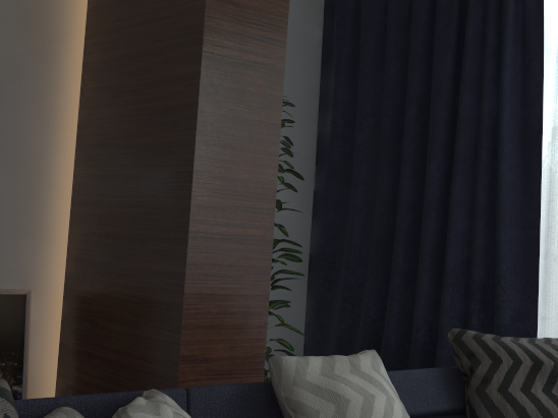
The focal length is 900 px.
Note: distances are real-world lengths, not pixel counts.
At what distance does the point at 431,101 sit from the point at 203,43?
5.23 feet

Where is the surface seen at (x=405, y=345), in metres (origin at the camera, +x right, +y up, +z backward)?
(0.69, -0.75, -4.95)

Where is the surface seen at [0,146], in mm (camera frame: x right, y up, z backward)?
(-1354, 303, -4371)

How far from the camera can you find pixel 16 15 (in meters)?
4.40

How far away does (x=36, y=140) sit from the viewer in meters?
4.49

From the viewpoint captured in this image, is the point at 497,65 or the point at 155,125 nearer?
the point at 155,125

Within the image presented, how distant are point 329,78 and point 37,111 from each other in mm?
1864

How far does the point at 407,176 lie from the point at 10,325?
2.21 metres

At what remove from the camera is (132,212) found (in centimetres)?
403

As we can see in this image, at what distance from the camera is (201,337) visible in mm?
3746

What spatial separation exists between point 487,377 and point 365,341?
1861mm

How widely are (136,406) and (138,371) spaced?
71.1 inches

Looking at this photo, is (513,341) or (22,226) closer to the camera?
(513,341)

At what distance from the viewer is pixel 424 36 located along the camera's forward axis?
493 centimetres

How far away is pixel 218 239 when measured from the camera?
12.4 feet

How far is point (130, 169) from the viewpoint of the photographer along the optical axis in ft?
13.4

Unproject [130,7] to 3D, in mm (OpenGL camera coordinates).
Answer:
(-693, 944, -4179)

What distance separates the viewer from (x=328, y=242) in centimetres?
541

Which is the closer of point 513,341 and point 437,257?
point 513,341

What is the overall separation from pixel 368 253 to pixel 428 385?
1951 mm

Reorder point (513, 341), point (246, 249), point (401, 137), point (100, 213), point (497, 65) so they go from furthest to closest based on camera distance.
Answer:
1. point (401, 137)
2. point (497, 65)
3. point (100, 213)
4. point (246, 249)
5. point (513, 341)

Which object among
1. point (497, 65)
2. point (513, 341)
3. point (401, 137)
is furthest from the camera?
point (401, 137)

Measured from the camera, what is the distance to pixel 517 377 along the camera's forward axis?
3.27m
